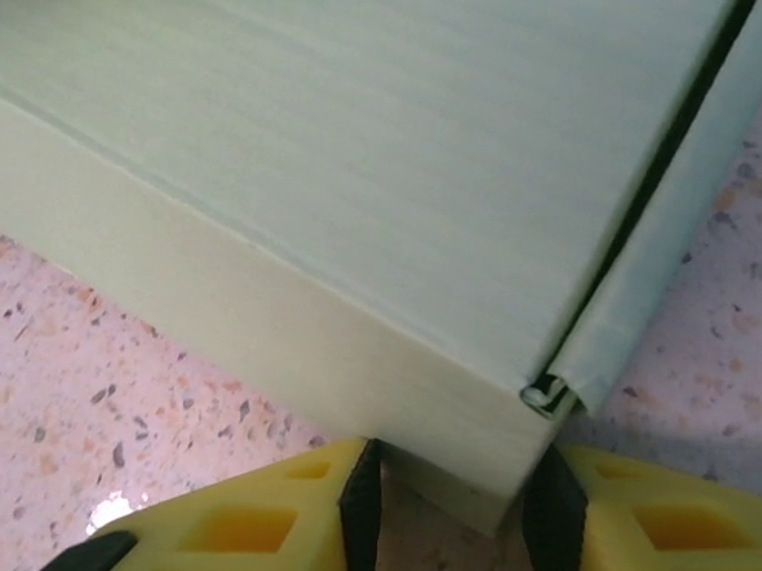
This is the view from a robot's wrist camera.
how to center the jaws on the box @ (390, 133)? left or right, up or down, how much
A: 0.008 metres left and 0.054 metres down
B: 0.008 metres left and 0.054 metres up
B: 0.008 metres left and 0.054 metres up
